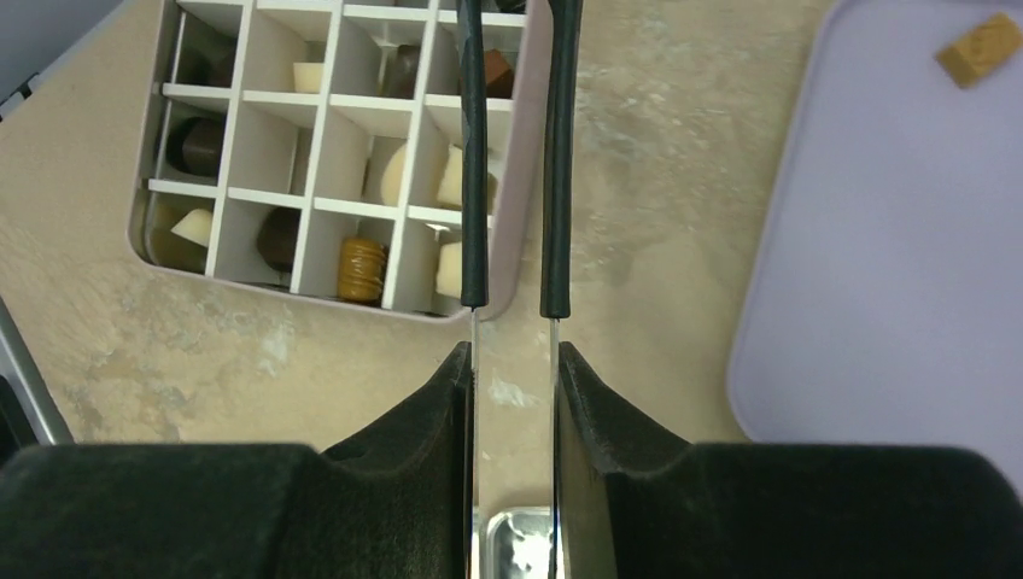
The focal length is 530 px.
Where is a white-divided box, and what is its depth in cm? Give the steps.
Pixel: (292, 156)
Edge pixels: (140, 161), (444, 161)
Size in the image = 444 - 140 = 304 px
Real size ≈ 15.1 cm
Depth = focal length × real size / size in the image = 530 × 15.1 / 304 = 26.3 cm
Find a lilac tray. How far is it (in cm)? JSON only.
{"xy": [878, 350], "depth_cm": 23.3}
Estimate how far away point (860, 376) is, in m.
0.234
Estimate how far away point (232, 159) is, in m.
0.245
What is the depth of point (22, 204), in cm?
33.1
